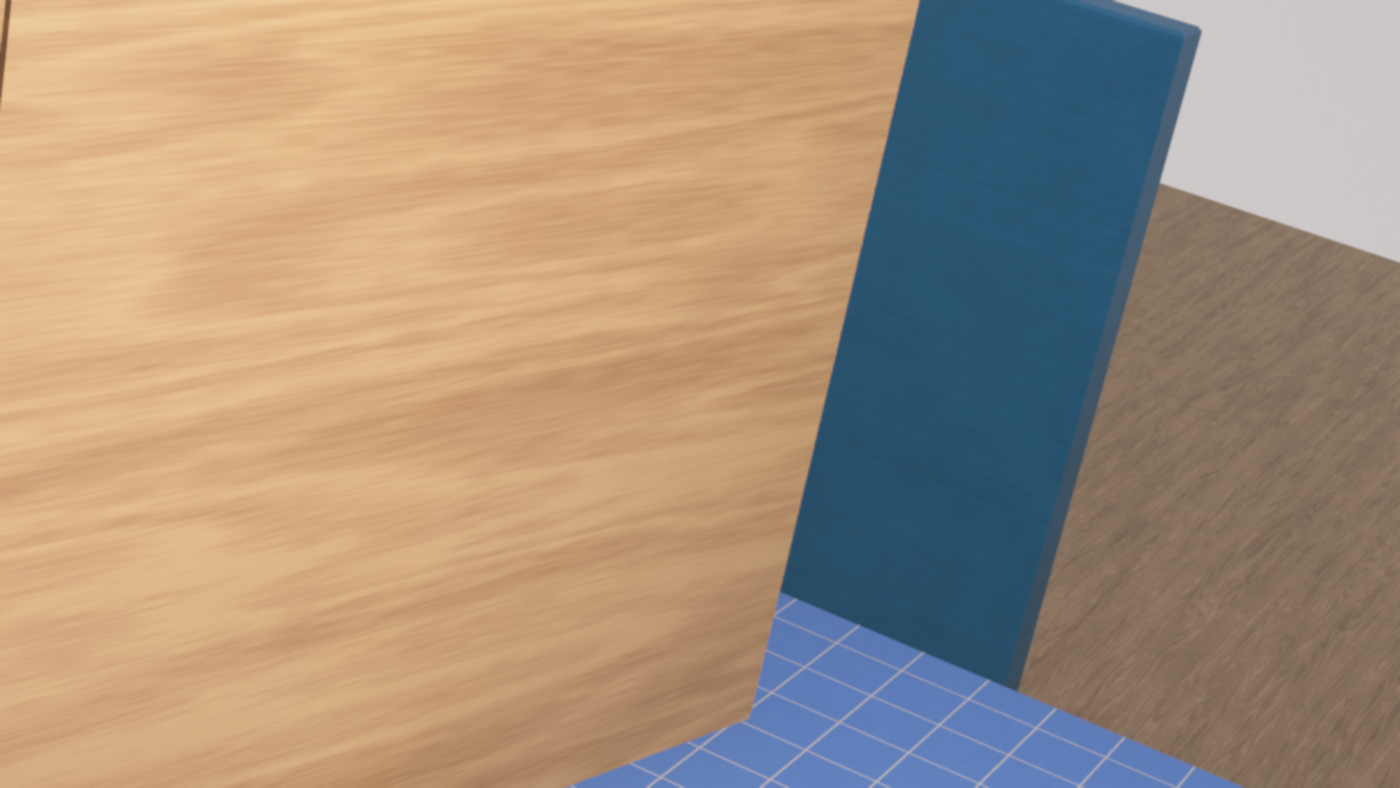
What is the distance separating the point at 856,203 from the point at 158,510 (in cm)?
42.0

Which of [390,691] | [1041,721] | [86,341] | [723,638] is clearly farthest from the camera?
[1041,721]

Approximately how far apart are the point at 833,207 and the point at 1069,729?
1.218ft

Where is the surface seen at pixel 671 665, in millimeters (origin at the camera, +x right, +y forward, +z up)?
(-15, 1320, -139)

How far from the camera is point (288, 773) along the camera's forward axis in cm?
113.0

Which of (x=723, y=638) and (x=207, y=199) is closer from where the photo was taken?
(x=207, y=199)

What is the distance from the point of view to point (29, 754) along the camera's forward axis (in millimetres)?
1010

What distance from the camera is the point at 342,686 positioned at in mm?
1134

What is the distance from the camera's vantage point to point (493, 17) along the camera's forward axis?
1.04 m

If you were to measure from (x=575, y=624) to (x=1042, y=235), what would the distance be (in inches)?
48.54

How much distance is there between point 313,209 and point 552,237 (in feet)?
0.47

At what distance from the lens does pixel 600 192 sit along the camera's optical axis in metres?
1.13

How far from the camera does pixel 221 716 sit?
1083 millimetres

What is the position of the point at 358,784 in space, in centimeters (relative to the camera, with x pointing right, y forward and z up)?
(-15.5, 116.9, -17.7)

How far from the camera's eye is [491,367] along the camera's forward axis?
44.20 inches

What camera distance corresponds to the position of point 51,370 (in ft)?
3.09

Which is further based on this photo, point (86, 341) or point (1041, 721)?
point (1041, 721)

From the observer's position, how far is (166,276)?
3.163ft

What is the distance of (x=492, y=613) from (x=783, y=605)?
0.37m

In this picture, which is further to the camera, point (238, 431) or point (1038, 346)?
point (1038, 346)

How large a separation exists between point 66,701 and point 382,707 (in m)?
0.18

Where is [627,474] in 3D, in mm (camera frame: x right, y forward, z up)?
(-35, 1227, -38)

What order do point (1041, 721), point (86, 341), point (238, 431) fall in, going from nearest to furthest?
1. point (86, 341)
2. point (238, 431)
3. point (1041, 721)
